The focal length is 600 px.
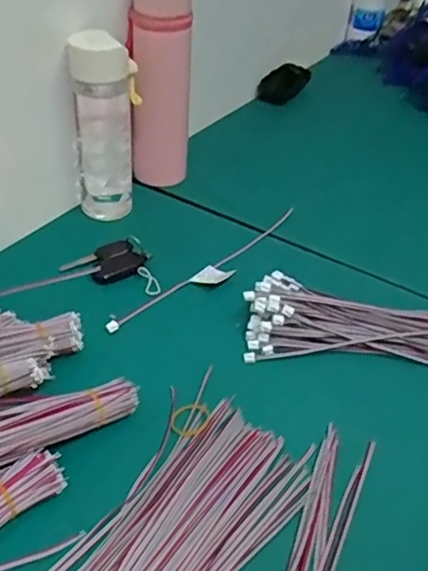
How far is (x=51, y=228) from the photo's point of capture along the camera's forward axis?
2.204 ft

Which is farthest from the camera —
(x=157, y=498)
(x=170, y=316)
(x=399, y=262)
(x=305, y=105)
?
(x=399, y=262)

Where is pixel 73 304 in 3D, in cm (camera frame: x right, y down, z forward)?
(-14.0, 1.9, 59.3)

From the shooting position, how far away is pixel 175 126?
72.4 cm

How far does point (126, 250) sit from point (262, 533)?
341 mm

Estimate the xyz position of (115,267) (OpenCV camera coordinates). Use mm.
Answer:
(-102, -18, 618)

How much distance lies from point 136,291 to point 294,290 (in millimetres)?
157

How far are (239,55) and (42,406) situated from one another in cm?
68.9

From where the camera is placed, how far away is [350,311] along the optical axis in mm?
550

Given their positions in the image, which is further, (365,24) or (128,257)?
(365,24)

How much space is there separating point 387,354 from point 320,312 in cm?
7.1

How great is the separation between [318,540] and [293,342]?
0.614 ft

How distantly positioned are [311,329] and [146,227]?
0.268m

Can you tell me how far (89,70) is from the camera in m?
0.607

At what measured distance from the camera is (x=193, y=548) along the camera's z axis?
38.7cm

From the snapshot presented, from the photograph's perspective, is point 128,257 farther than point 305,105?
No

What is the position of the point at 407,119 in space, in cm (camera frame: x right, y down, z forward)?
(29.3, -25.0, 95.2)

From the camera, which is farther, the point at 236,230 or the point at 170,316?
the point at 236,230

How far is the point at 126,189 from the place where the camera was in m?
0.701

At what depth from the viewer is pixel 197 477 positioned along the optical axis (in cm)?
43.0

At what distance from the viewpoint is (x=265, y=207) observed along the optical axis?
1265mm

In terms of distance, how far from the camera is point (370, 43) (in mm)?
1160

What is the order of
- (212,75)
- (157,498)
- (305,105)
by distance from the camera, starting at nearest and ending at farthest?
(157,498)
(212,75)
(305,105)
